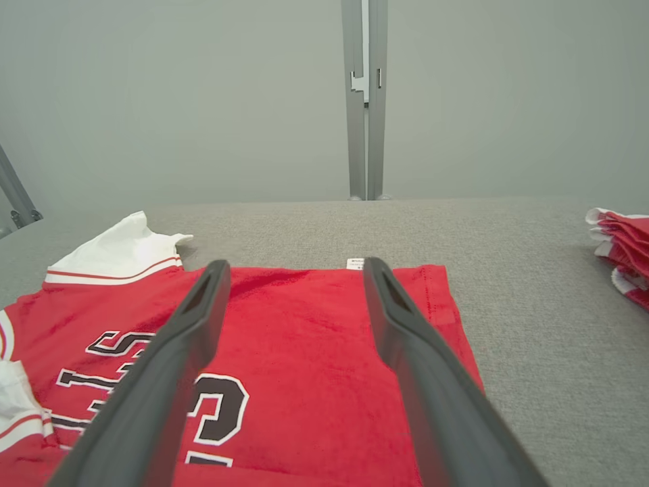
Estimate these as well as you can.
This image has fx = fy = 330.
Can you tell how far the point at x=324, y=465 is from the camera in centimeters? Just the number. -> 18.8
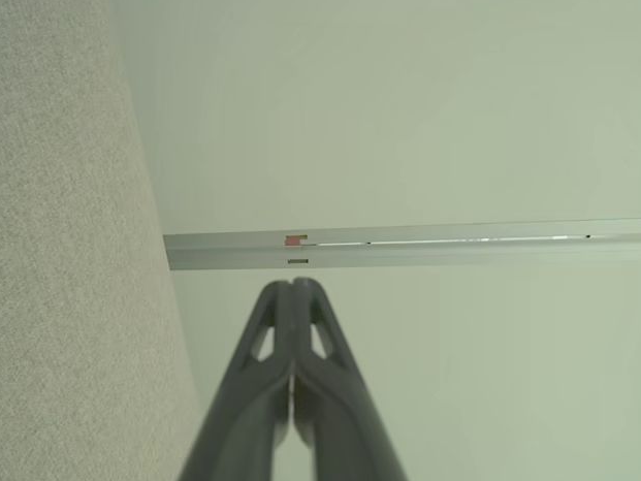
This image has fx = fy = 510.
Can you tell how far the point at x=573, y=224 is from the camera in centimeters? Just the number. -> 81.3
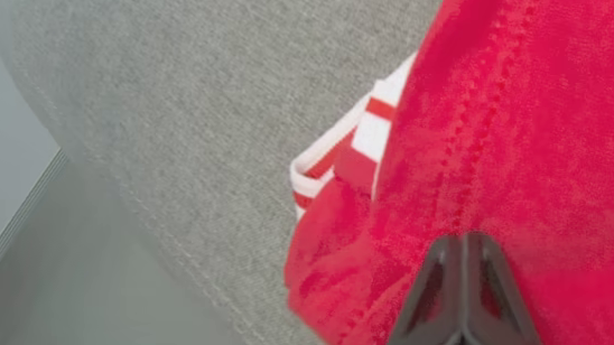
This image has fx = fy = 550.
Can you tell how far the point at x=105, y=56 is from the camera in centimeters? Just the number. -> 25.3
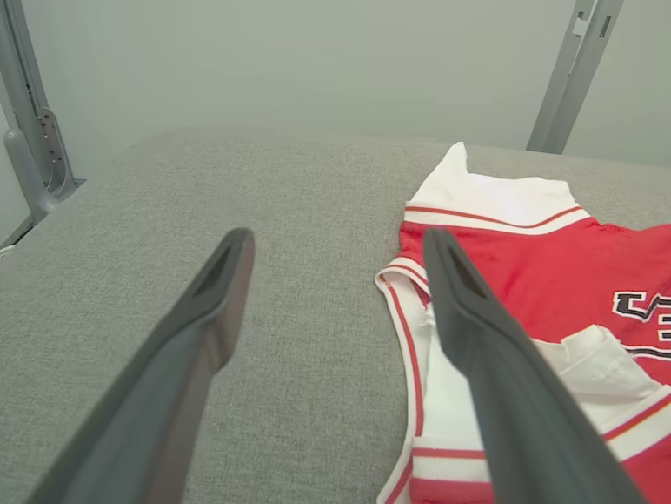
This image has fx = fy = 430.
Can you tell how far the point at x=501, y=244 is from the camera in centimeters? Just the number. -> 32.2
